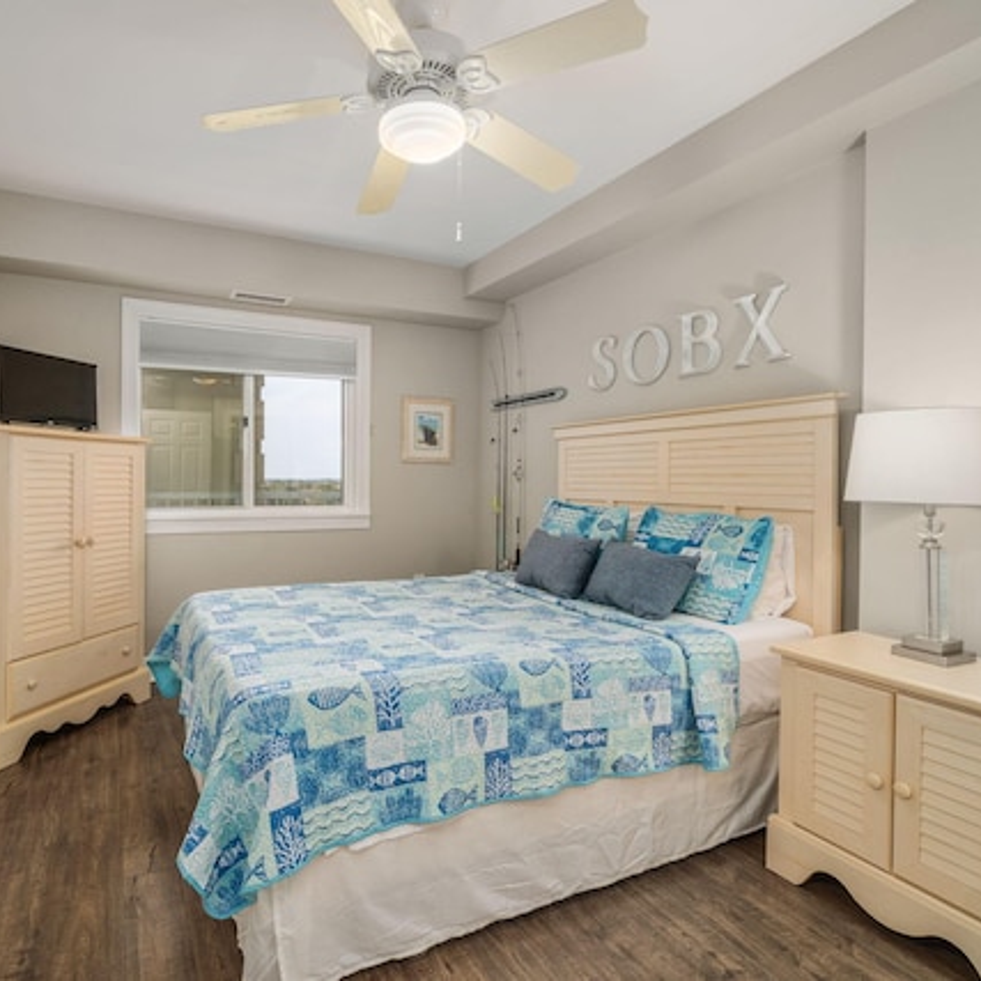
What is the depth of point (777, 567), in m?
2.562
